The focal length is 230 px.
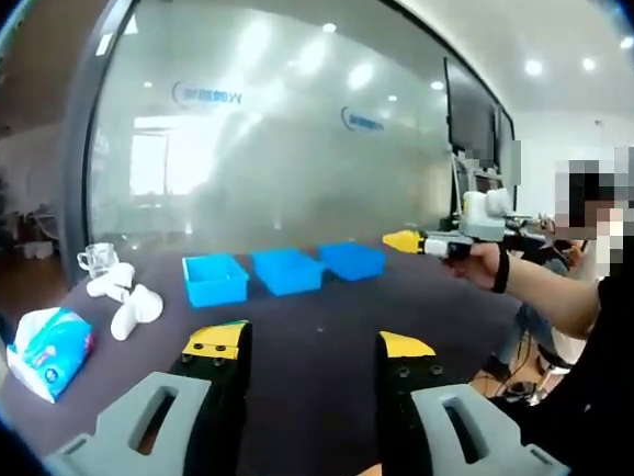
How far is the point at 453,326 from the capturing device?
1.089ft

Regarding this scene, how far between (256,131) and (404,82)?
89.4 centimetres

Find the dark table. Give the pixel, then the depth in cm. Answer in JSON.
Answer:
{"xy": [327, 336], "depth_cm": 32.7}

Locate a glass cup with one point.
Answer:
(97,259)

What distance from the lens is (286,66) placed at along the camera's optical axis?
27.08 inches

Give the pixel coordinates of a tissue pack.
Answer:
(51, 349)

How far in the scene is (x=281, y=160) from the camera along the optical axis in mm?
768

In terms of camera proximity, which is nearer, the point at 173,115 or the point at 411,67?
the point at 173,115

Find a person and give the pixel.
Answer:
[612,303]

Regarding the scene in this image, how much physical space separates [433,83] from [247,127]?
127.8 centimetres

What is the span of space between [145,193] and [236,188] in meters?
0.30

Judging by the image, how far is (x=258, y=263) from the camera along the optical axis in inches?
20.51

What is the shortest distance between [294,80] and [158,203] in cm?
64.1

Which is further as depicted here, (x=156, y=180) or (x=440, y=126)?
(x=440, y=126)

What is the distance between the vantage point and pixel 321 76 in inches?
30.21

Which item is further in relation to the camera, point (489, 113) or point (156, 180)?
point (489, 113)

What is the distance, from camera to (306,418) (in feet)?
0.58

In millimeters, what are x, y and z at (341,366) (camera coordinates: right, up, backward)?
(31, -161, -258)

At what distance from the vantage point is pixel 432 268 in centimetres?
64.9

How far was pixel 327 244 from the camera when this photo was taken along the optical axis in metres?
0.94

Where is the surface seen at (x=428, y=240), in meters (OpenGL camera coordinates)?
(0.152, -0.005, -0.293)
